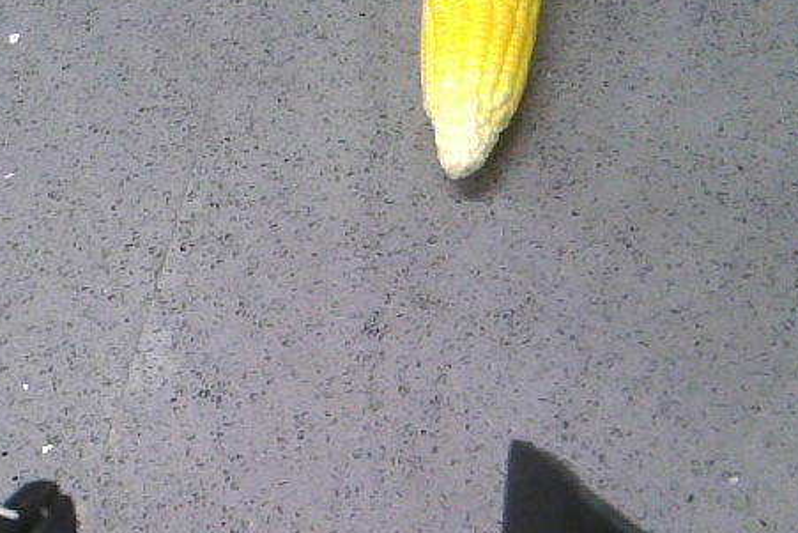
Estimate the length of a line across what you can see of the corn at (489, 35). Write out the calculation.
True span ≈ 4.4 cm
Opposite edges: (422, 27), (532, 41)
Span in the image = √((532 - 422)² + (41 - 27)²) = 111 px
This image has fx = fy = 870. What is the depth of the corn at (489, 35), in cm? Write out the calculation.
Distance from the camera = focal length · true span / span in the image = 870 · 4.4 / 111 = 34.5 cm
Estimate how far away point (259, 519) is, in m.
0.278
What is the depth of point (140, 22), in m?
0.427
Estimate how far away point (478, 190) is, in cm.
34.8
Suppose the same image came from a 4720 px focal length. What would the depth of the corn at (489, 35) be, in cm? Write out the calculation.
Distance from the camera = focal length · true span / span in the image = 4720 · 4.4 / 111 = 187.1 cm
